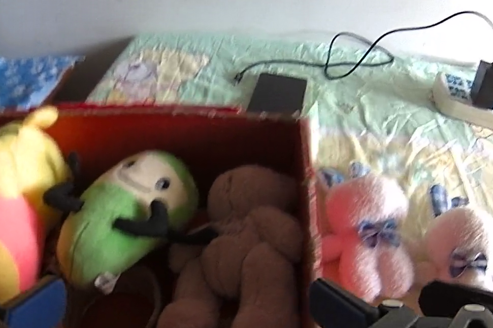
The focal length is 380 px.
If the green plush at column 124, row 216 is dragged toward the blue bow at column 386, row 230, which side of the green plush at column 124, row 216 trails, right or left?
[A] right
[B] left
B
Which way should the wrist camera pan, left or right, to push the blue bow at column 386, row 230 out of the image soonest?
[A] right
[B] left
B
Drawing a vertical divider line midway between the green plush at column 124, row 216 and the white plush rabbit at column 462, row 241, which side of it is the green plush at column 124, row 216 on, right or left?
[A] right
[B] left
B
Suppose a sheet of paper hides the photo's left half. Would most of the white plush rabbit at column 462, row 241 be hidden?
[A] yes
[B] no
B
